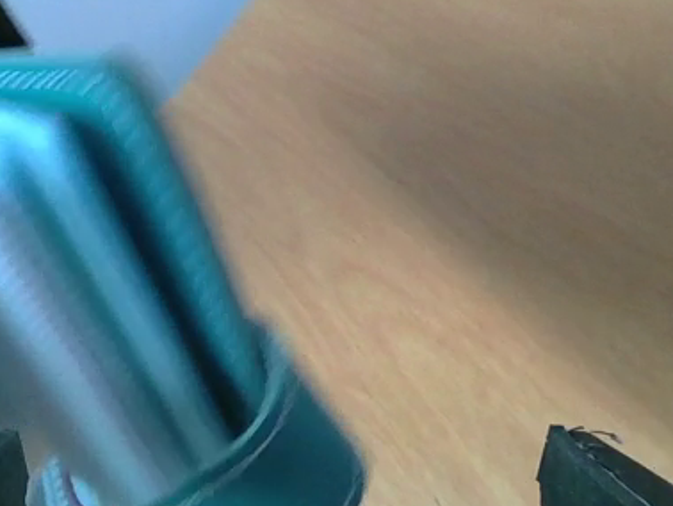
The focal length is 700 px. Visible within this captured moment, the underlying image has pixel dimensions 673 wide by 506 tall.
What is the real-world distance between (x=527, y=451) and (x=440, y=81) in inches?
9.93

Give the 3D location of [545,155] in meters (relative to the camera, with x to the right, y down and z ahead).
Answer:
(0.114, -0.053, 0.391)

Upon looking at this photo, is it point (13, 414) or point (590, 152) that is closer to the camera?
point (13, 414)

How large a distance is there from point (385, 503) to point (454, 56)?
0.288m

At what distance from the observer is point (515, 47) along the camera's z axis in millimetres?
444

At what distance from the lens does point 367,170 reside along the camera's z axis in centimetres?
47.5

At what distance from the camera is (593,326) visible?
0.331 meters

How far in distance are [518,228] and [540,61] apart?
115 millimetres

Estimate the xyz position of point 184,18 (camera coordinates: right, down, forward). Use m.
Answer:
(-0.170, -0.261, 0.759)

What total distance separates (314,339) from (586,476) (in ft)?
1.162

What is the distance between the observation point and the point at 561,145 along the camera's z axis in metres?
0.388

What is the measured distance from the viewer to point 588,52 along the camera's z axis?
40.6 cm

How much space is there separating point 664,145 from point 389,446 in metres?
0.203

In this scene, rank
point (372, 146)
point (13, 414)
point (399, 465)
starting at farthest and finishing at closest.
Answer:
point (372, 146) > point (399, 465) > point (13, 414)

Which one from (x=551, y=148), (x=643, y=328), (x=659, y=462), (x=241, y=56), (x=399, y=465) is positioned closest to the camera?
(x=659, y=462)

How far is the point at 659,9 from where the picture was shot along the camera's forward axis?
0.389m

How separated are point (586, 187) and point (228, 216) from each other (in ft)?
0.928

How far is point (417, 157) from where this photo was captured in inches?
17.78

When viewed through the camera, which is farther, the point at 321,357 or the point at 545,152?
the point at 321,357

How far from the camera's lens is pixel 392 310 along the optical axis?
40.7 cm

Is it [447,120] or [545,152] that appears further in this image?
[447,120]

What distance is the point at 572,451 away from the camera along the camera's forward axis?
0.293 ft

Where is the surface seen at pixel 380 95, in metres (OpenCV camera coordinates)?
(0.031, -0.114, 0.504)
